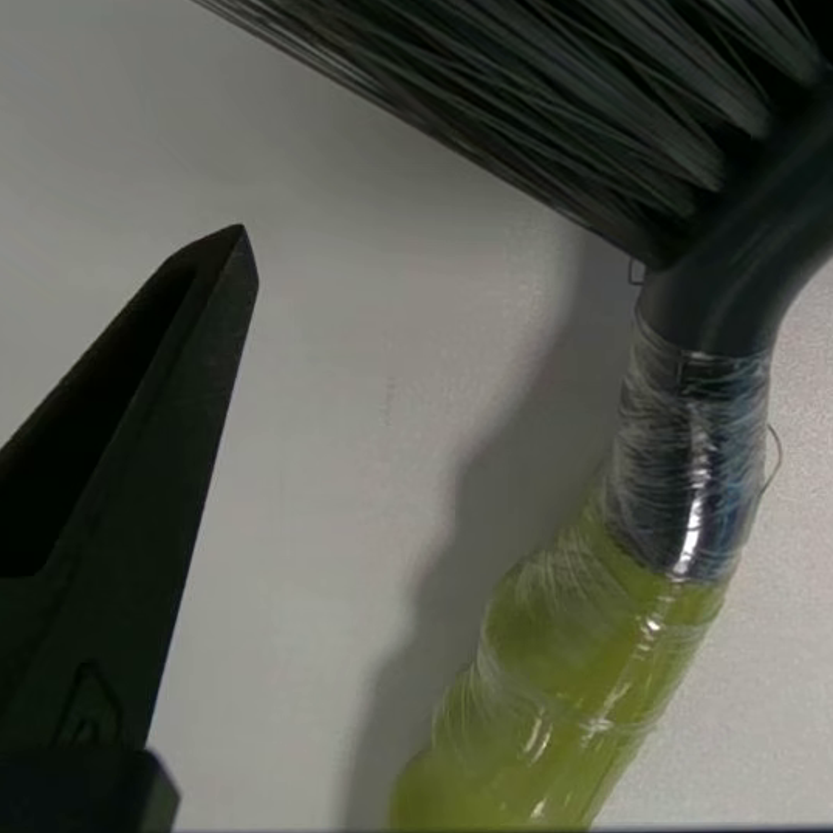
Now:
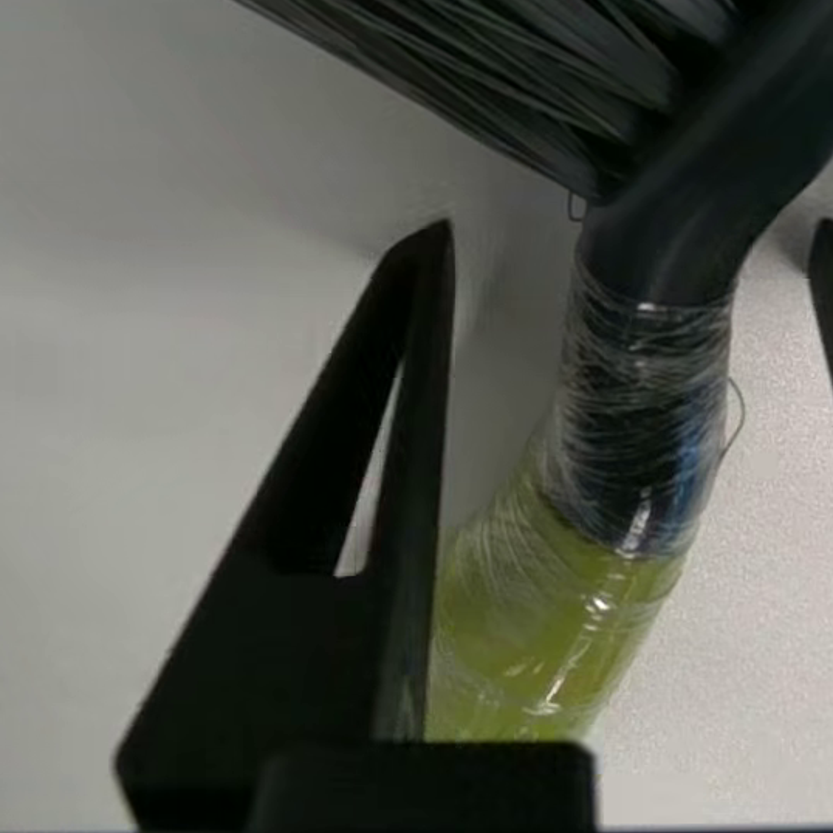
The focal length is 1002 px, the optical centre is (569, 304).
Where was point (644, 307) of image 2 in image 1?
[696, 356]
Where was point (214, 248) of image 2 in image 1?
[310, 306]
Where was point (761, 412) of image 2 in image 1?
[794, 462]
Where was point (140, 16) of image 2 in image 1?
[260, 104]
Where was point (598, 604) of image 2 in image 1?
[651, 625]
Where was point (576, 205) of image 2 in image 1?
[637, 270]
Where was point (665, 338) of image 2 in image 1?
[713, 384]
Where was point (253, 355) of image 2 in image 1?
[338, 402]
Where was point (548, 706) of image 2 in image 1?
[602, 723]
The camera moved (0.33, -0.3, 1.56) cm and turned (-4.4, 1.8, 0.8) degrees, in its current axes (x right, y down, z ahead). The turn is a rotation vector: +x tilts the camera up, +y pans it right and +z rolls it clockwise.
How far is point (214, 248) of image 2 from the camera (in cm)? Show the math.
In image 1: (310, 306)
Lens distortion: small
With the camera's turn undone = (310, 306) rotated by (4.4, -1.8, -0.8) degrees = (275, 232)
Disparity in x = 275 - 214 = 61 px
Pixels from centre = 275 - 569 = -294 px
Depth = (focal length * move right - pixels from centre * move ahead) / disparity = (1002 * 0.33 - (-294) * 1.56) / 61 = (330.66 - (-458.64)) / 61 = 789.3 / 61 = 12.9 cm
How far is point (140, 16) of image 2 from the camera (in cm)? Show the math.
In image 1: (260, 104)
Lens distortion: small
With the camera's turn undone = (260, 104) rotated by (4.4, -1.8, -0.8) degrees = (216, 25)
Disparity in x = 216 - 140 = 76 px
Pixels from centre = 216 - 569 = -353 px
Depth = (focal length * move right - pixels from centre * move ahead) / disparity = (1002 * 0.33 - (-353) * 1.56) / 76 = (330.66 - (-550.68)) / 76 = 881.34 / 76 = 11.6 cm
